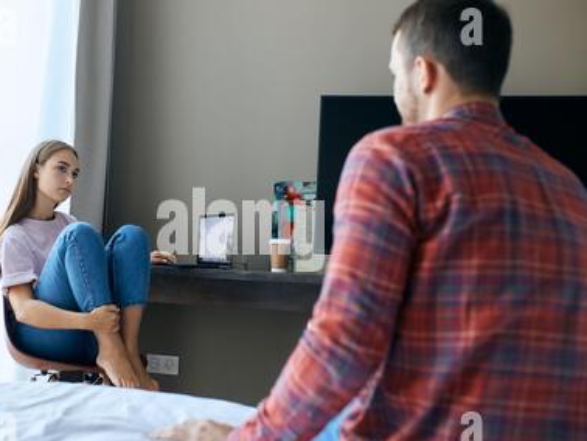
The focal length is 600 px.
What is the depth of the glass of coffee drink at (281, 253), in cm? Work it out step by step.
Endpoints: (280, 238), (280, 272)
Physical size ≈ 13.1 cm
Size in pixels = 272 − 238 = 34 px
Distance = focal length × physical size ÷ size in pixels = 600 × 13.1 ÷ 34 = 231.2 cm
